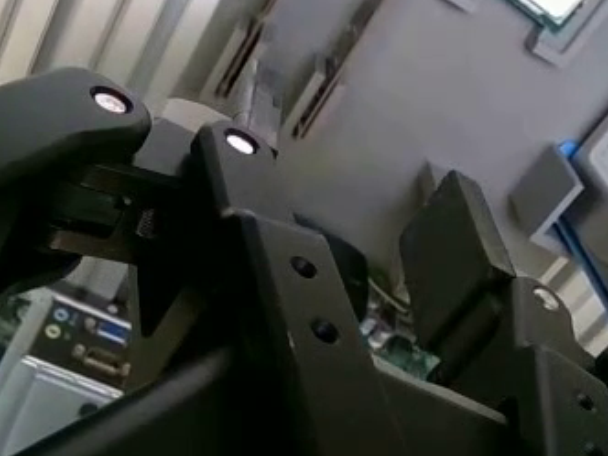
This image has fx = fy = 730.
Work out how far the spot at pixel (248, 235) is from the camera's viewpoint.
9.1 centimetres

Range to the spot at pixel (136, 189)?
10.4 centimetres

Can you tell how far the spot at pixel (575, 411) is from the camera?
9.0 centimetres

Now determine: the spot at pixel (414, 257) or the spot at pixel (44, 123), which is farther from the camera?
the spot at pixel (414, 257)

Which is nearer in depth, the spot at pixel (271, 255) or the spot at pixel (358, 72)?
the spot at pixel (271, 255)

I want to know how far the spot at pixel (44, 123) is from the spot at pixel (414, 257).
8.2 centimetres

